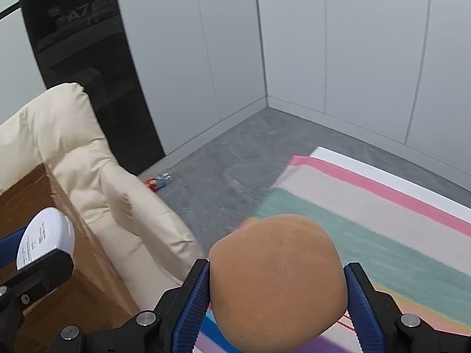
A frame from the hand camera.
What does the round tan makeup puff at (277, 282) measure across? 59 millimeters
Compare the striped rug at (406, 254) with the round tan makeup puff at (277, 282): which one is closer to the camera? the round tan makeup puff
